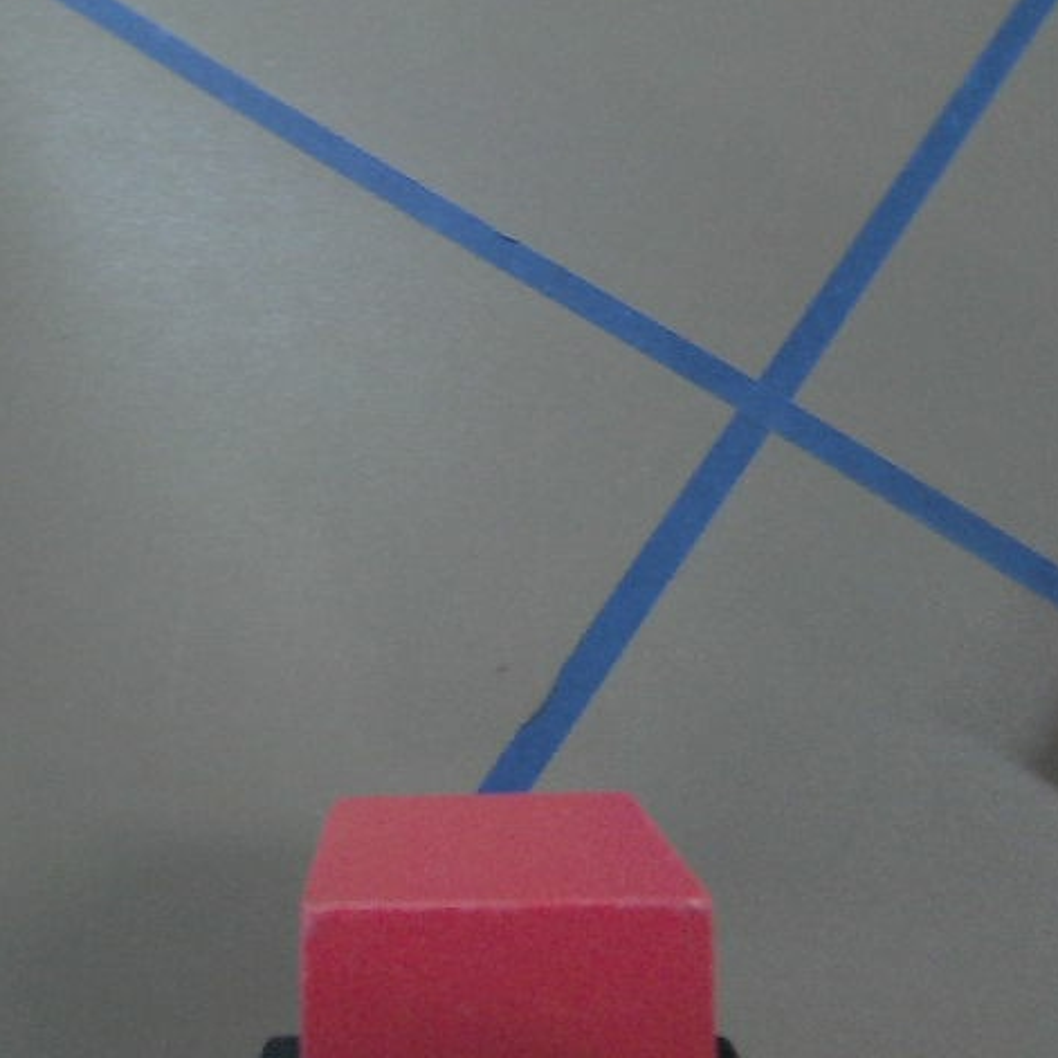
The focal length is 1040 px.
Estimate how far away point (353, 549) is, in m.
0.258
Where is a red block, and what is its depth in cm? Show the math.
Position in the image: (531, 924)
Edges: (304, 925), (710, 925)
Size in pixels = 710 - 304 = 406 px
Real size ≈ 5.0 cm
Depth = focal length × real size / size in pixels = 1040 × 5.0 / 406 = 12.8 cm
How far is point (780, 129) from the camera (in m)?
0.296
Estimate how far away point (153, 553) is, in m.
0.257
